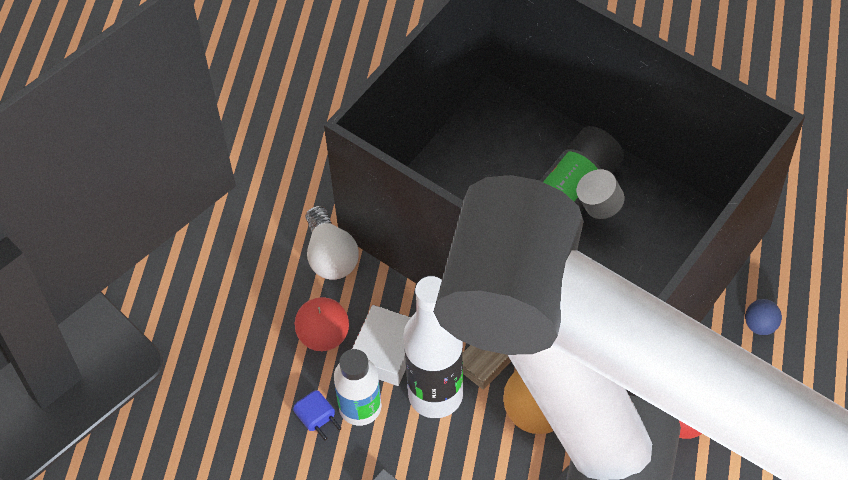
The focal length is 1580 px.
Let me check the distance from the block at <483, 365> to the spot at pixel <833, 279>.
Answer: 0.41 m.
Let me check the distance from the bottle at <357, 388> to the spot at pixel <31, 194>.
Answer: 0.39 m.
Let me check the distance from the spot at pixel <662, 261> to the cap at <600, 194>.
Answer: 0.12 m.
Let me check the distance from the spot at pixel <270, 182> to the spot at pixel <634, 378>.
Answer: 0.74 m.
